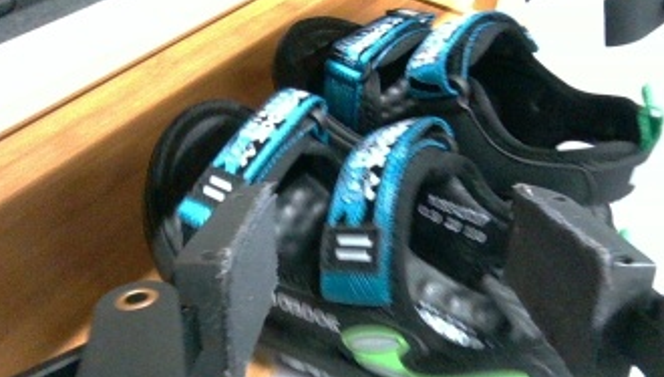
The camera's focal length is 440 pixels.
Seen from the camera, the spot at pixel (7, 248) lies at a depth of 21 centimetres.
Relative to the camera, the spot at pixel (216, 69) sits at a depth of 31 centimetres.
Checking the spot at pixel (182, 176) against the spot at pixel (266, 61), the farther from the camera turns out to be the spot at pixel (266, 61).
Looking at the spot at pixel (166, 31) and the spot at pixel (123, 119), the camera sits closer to the spot at pixel (123, 119).
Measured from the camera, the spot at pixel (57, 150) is 25 centimetres away.
